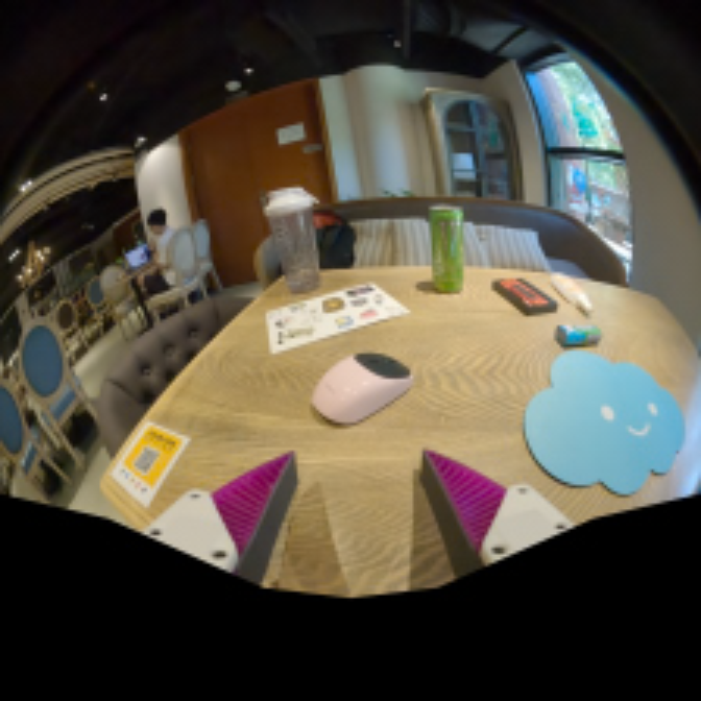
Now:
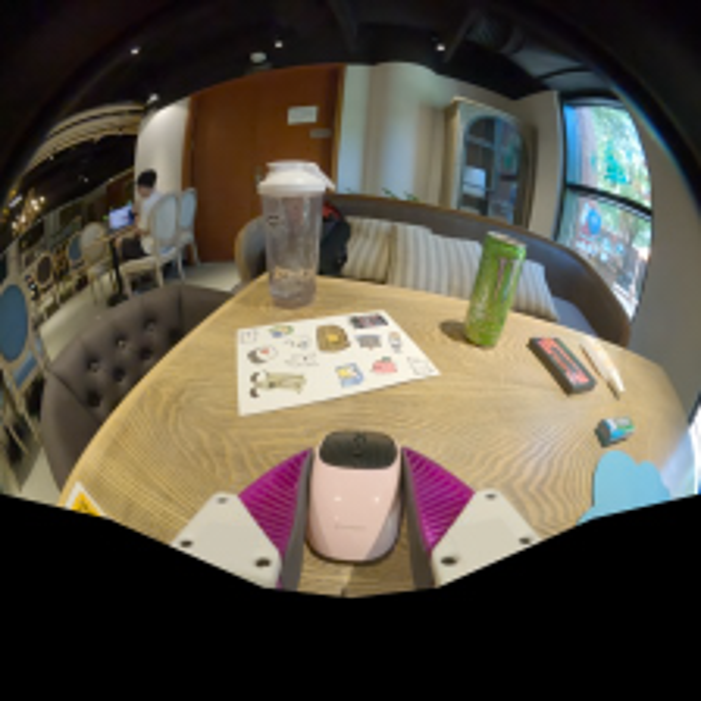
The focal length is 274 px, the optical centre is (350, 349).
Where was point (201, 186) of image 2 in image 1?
[211, 216]
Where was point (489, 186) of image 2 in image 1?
[478, 167]
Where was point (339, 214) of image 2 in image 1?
[342, 220]
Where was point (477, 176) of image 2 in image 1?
[464, 161]
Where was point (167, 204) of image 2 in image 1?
[182, 238]
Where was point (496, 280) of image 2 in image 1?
[442, 239]
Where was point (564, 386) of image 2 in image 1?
[522, 309]
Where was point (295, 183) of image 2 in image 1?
[290, 203]
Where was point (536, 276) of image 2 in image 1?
[530, 242]
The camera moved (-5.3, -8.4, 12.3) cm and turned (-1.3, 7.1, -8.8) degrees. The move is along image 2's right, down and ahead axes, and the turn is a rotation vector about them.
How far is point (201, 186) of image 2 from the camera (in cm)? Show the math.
Match in image 1: (211, 216)
Lens distortion: too large to triangulate
Estimated depth ≈ 241.5 cm
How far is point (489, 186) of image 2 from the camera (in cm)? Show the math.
Match in image 1: (478, 167)
Lens distortion: too large to triangulate
Estimated depth ≈ 185.9 cm
